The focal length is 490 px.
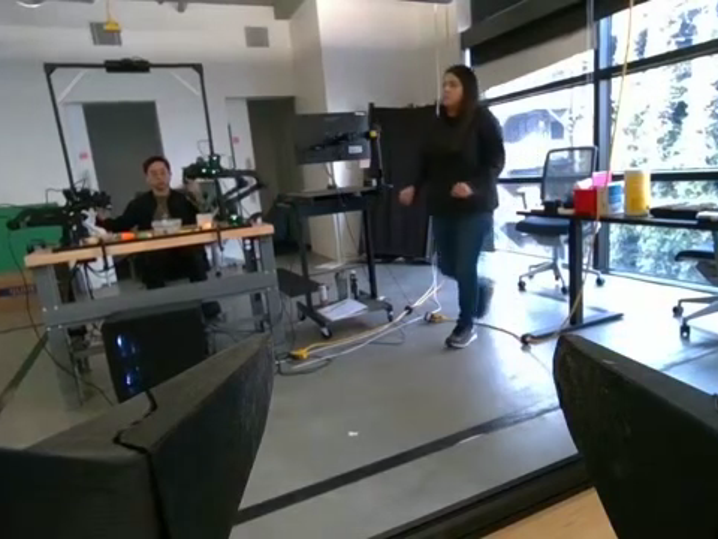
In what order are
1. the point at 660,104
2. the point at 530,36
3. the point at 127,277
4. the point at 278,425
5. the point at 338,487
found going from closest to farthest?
the point at 338,487 → the point at 278,425 → the point at 127,277 → the point at 660,104 → the point at 530,36

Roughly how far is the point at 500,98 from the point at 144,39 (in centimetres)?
311.8

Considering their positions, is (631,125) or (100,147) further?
(100,147)

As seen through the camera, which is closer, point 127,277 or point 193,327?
point 193,327

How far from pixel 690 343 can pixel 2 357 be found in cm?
411.7

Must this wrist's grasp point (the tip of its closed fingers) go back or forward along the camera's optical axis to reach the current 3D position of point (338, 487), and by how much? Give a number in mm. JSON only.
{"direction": "forward", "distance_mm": 1551}

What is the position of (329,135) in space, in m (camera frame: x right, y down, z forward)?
(-0.155, -0.721, 2.624)

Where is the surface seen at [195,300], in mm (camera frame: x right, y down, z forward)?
(-832, 157, 2489)

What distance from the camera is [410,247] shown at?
4.42 meters

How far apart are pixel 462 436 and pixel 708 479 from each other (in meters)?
1.94

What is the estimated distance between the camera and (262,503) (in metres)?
1.63

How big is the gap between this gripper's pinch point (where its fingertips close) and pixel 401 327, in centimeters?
297.4

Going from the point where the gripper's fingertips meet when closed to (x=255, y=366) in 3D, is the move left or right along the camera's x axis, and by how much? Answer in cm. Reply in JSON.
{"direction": "left", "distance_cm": 3.3}

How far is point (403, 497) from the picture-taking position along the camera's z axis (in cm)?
157.5

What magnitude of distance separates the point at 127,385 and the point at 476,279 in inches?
72.76

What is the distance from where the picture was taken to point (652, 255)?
3329 mm

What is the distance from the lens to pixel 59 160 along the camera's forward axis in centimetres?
408.6

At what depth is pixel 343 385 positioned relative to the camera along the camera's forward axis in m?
2.40

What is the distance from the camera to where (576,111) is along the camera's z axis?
3618 mm

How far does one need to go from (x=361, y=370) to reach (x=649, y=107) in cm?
262.3

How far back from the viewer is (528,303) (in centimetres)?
322.9

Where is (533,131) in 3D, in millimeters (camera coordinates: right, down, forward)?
(1458, -1156, 4002)

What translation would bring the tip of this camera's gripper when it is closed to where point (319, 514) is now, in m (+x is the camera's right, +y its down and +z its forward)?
(-0.140, 0.766, 1.437)

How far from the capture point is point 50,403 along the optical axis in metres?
2.52

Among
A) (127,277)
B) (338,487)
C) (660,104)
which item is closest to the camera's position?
(338,487)

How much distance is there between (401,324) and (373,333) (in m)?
0.21

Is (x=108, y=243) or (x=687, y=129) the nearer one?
(x=108, y=243)
